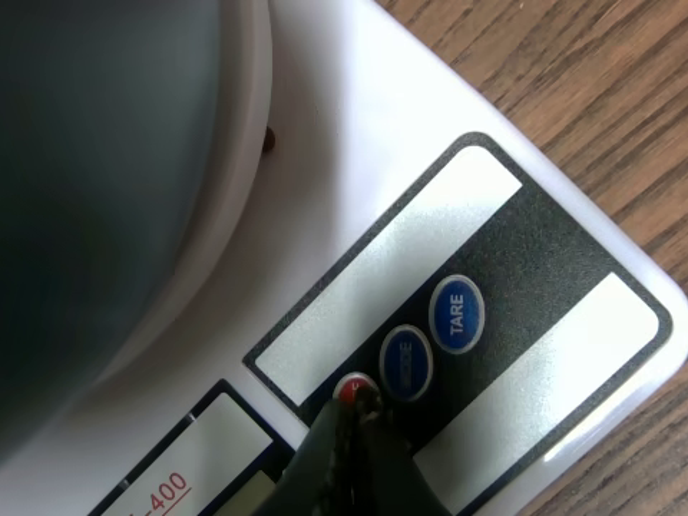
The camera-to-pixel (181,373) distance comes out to 4.0 in.
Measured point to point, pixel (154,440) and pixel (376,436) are 2.2 in apart.
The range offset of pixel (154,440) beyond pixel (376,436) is 1.1 in.
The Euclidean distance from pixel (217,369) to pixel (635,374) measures 3.3 in.
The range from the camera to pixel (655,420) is 3.9 in.
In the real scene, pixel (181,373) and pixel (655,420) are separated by 4.1 in, point to point.
